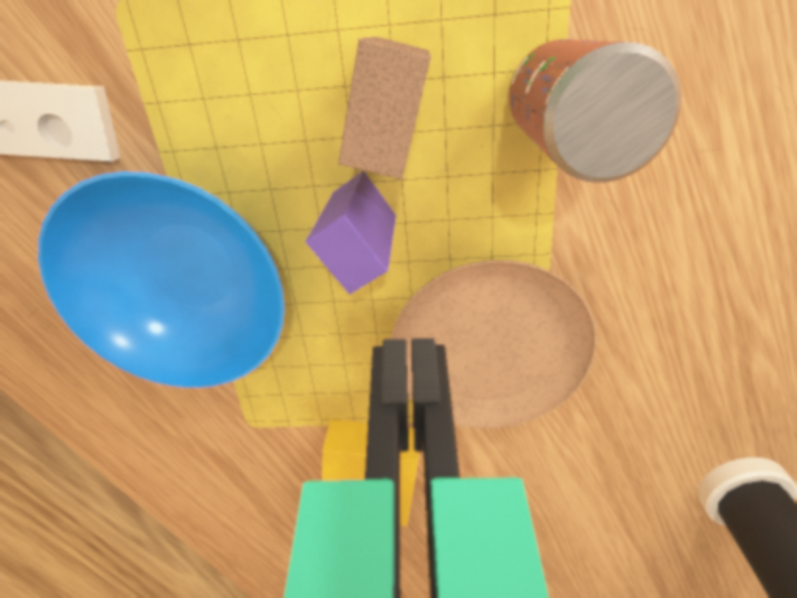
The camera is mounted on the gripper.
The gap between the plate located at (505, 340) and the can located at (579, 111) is 9.2 centimeters.
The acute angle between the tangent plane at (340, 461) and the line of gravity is 90 deg.
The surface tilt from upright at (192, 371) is 27 deg.
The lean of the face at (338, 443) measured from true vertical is 1 deg.
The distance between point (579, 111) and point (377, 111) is 10.2 centimeters.
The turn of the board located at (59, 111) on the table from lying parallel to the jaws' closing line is 5 deg.
